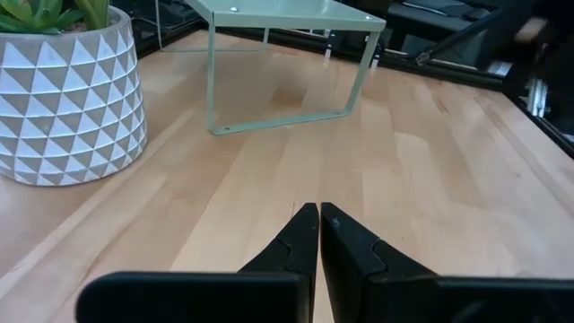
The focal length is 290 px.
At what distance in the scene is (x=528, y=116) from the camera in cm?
55.9

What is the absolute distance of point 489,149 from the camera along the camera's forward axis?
0.42m

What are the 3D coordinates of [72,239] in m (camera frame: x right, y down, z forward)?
(-0.160, 0.055, 0.212)

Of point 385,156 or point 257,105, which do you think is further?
point 257,105

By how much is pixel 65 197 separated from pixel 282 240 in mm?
249

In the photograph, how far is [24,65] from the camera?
0.609 feet

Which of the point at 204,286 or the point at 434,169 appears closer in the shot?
the point at 204,286

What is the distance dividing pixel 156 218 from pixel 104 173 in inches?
2.80

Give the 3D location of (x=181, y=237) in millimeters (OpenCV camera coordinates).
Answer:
(-85, 57, 228)

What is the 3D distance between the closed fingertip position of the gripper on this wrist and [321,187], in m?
0.19

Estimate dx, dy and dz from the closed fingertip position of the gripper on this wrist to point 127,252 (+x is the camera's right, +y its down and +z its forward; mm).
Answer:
(-128, 45, 101)

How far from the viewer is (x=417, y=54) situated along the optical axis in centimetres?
66.4

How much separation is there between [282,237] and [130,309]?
43 millimetres

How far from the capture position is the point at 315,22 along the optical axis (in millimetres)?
304

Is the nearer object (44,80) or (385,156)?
(44,80)

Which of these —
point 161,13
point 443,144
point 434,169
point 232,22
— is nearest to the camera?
point 232,22

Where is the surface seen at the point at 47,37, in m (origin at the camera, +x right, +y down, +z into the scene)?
(-0.155, -0.082, 0.185)

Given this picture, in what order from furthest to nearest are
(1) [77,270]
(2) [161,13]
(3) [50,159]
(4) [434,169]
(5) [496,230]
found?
(2) [161,13]
(4) [434,169]
(5) [496,230]
(3) [50,159]
(1) [77,270]

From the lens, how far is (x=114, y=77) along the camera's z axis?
8.99 inches

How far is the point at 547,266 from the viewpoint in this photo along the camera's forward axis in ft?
0.86

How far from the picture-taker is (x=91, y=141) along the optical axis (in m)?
0.24

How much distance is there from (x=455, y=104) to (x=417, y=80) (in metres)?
0.11

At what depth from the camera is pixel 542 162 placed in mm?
415

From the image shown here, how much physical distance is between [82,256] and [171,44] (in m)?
0.50

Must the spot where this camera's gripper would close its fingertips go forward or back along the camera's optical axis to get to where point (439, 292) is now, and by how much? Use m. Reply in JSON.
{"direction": "back", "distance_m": 0.075}

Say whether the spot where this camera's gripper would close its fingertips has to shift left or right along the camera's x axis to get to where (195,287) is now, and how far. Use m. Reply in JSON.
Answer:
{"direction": "left", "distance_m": 0.021}

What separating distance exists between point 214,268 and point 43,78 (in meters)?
0.17
